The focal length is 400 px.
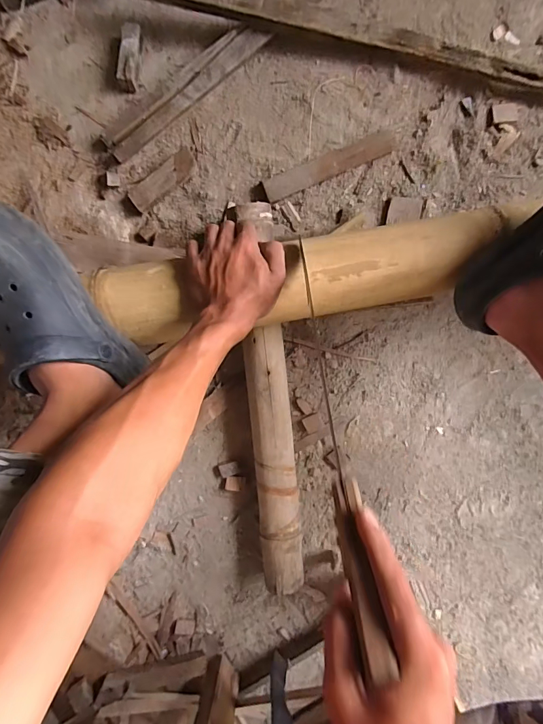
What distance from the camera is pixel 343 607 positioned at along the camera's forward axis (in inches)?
9.86

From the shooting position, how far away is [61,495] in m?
0.24

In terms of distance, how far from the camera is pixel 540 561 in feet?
2.14

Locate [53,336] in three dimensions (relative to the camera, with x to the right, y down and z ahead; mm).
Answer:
(-208, -25, 378)

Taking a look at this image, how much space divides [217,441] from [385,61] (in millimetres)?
615

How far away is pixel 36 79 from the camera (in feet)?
1.85

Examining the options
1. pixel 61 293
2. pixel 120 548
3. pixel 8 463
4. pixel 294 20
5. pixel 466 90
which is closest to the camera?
pixel 120 548

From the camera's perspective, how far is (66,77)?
564 mm

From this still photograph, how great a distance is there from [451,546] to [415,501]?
10.1cm

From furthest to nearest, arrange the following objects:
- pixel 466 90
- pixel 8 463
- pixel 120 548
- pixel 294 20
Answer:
pixel 466 90 → pixel 294 20 → pixel 8 463 → pixel 120 548

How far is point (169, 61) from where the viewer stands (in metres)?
0.57

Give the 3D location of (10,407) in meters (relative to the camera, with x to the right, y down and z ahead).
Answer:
(-0.410, 0.072, 0.623)

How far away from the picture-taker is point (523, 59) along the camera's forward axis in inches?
23.70

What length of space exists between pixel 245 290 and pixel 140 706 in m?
0.68

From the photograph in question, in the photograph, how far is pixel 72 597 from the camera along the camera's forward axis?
208 millimetres

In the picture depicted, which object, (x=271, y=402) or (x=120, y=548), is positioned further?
(x=271, y=402)

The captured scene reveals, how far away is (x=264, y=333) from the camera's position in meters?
0.55

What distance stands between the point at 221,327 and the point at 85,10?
546mm

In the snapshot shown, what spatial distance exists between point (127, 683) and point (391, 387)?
613 mm

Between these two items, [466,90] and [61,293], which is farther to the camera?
[466,90]

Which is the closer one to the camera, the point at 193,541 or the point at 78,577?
the point at 78,577

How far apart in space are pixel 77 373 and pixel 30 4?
551mm

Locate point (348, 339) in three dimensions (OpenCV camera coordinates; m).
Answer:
(0.122, -0.036, 0.628)
